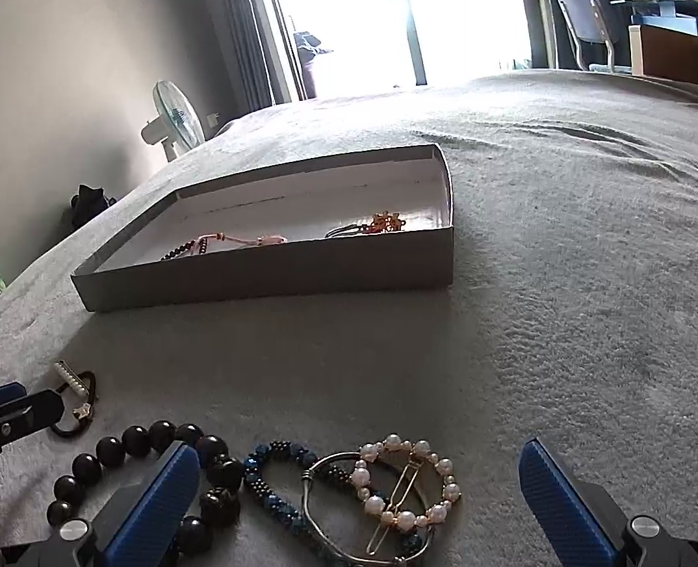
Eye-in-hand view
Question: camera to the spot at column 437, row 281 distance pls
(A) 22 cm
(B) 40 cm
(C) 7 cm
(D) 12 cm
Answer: A

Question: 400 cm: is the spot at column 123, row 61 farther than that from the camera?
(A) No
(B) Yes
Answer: A

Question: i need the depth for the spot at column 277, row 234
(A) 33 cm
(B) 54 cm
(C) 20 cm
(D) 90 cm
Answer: A

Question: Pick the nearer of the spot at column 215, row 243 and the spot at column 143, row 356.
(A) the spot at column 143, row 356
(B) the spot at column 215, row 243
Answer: A

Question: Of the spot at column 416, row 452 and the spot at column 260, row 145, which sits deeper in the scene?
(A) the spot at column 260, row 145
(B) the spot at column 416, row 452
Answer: A

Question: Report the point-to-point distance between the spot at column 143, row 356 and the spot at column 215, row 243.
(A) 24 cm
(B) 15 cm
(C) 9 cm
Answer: B

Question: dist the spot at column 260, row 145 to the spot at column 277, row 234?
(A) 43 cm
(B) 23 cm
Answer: A

